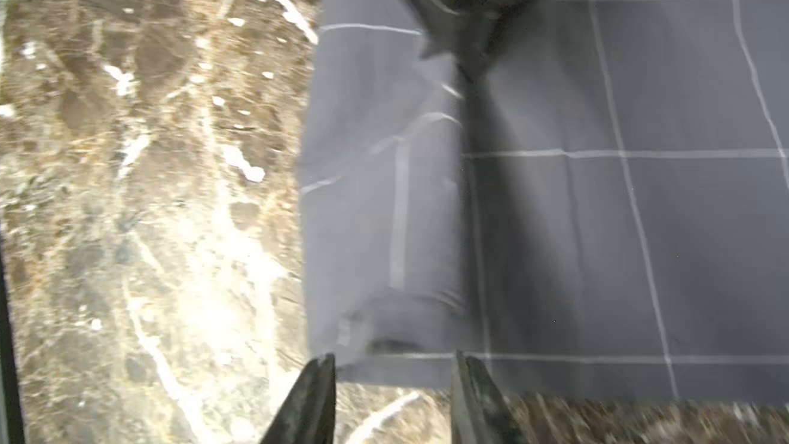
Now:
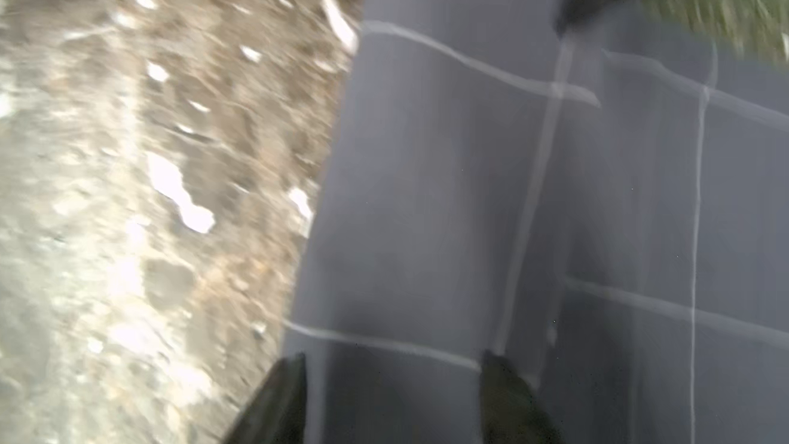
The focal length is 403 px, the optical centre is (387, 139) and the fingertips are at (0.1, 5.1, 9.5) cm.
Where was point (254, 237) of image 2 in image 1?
[289, 177]
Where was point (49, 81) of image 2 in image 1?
[164, 122]
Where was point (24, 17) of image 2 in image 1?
[147, 94]
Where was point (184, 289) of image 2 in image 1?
[254, 215]
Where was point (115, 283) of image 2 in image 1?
[215, 220]
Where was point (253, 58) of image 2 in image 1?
[270, 76]
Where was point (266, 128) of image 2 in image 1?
[284, 113]
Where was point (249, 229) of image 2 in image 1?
[285, 173]
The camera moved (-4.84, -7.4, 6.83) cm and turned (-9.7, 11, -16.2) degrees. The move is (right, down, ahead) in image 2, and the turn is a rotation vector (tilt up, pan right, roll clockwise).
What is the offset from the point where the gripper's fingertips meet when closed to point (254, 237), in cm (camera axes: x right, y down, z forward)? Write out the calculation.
Same point in image 1: (289, 177)
Lens distortion: small
Corrected for the turn = (289, 177) rotated by (9.7, -11, 16.2) degrees = (205, 67)
Shift in y = 67 − 237 = -170 px
Pixels from centre = 67 − 139 = -72 px
Depth = (focal length × move down − pixels from centre × move ahead) / shift = (403 × (-7.4) − (-72) × 6.83) / (-170) = (-2982.2 − (-491.76)) / (-170) = -2490.44 / (-170) = 14.6 cm
Right of the camera ≈ -4.8 cm
Down from the camera ≈ 3.3 cm
From the fingertips = (right, down, depth) − fingertips = (-4.8, 3.3, 14.6) − (0.1, 5.1, 9.5) = (-4.9, -1.8, 5.1) cm
Between the fingers? no
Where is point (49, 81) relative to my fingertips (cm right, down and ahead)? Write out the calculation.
Same point in image 1: (164, 122)
Lens distortion: small
Corrected for the turn = (164, 122) rotated by (9.7, -11, 16.2) degrees = (66, -40)
Shift in y = -40 − 81 = -121 px
Pixels from centre = -40 − 139 = -179 px
Depth = (focal length × move down − pixels from centre × move ahead) / shift = (403 × (-7.4) − (-179) × 6.83) / (-121) = (-2982.2 − (-1222.57)) / (-121) = -1759.63 / (-121) = 14.5 cm
Right of the camera = (x − centre x) × depth / focal length = (49 − 387) × 14.5 / 403 = -12.2 cm
Down from the camera = (y − centre y) × depth / focal length = (81 − 139) × 14.5 / 403 = -2.1 cm
From the fingertips = (right, down, depth) − fingertips = (-12.2, -2.1, 14.5) − (0.1, 5.1, 9.5) = (-12.3, -7.2, 5.0) cm
Between the fingers? no
